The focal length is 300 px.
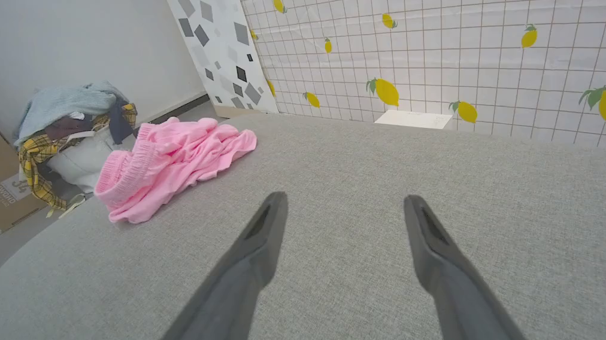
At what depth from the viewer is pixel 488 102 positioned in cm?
74.6

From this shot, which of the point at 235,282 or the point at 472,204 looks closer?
the point at 235,282

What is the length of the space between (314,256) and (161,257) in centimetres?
16.3

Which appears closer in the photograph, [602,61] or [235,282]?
[235,282]

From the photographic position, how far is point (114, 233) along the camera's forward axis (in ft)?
1.23

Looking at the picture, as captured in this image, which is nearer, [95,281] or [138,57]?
[95,281]

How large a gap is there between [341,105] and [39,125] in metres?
1.19

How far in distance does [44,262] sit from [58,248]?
21 mm

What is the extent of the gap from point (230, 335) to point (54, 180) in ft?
5.75

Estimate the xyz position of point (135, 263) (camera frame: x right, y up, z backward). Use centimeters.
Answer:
(-16.9, -9.5, -31.7)

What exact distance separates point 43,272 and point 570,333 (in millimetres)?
507

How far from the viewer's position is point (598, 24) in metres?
0.52

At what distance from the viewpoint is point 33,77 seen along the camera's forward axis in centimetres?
149.2

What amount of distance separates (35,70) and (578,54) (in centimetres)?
208.0

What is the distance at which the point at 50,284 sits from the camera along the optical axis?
13.52 inches

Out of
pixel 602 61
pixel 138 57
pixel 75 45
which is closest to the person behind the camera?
pixel 602 61

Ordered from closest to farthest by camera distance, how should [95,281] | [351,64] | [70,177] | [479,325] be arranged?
[479,325] < [95,281] < [351,64] < [70,177]

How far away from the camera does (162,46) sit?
1.82 m

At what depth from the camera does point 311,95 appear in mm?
1175

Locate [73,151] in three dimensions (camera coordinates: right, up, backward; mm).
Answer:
(-941, 77, -1308)

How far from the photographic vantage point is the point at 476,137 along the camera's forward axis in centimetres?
34.2

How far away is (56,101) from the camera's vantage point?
1.27m

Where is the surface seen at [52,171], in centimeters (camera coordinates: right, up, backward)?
(-109.0, -0.8, -138.7)
